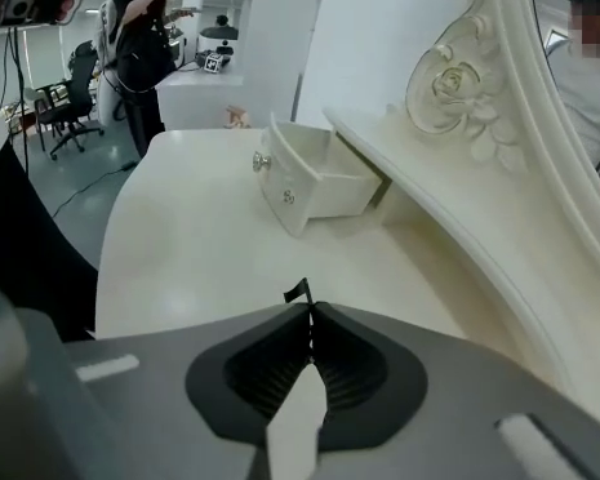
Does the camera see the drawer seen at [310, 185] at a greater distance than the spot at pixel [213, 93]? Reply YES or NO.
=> NO
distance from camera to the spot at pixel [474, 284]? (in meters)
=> 0.22 m
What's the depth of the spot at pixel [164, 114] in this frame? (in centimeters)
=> 67 cm
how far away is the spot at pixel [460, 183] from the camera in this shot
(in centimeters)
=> 19 cm
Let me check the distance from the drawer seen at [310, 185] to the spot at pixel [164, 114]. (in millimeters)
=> 932 mm
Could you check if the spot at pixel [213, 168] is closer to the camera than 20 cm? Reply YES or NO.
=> NO
